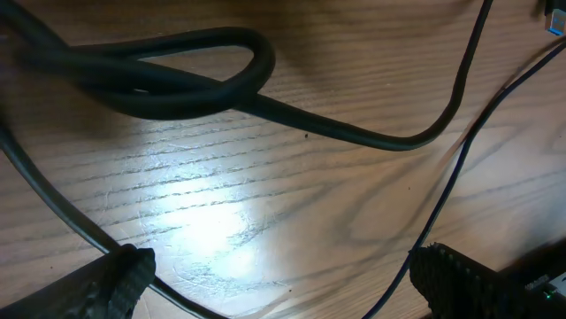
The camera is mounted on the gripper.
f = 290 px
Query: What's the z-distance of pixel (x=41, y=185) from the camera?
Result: Around 119 millimeters.
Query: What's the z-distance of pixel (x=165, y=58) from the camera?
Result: Around 120 millimeters.
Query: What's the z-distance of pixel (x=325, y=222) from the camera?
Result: Around 194 millimeters.
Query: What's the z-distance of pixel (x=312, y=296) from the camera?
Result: Around 217 millimeters.
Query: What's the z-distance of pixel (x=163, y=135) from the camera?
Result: Around 131 millimeters.
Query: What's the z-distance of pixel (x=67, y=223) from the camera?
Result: Around 128 millimeters.
